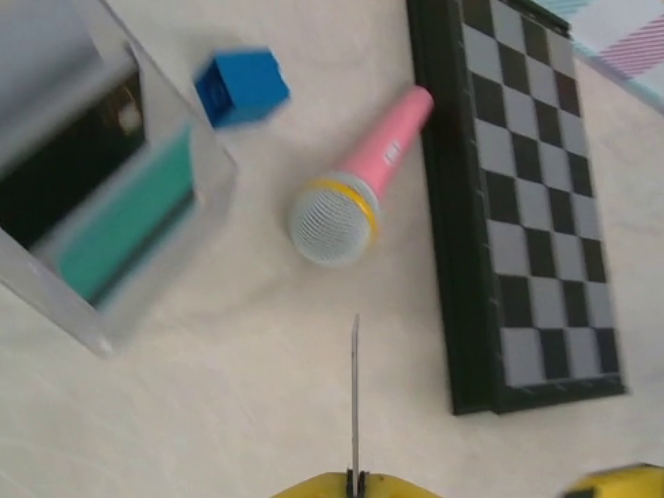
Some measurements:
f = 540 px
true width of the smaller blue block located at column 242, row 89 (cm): 4.7
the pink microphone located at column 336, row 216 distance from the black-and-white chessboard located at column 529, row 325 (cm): 18.2
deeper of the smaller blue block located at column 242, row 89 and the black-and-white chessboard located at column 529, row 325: black-and-white chessboard
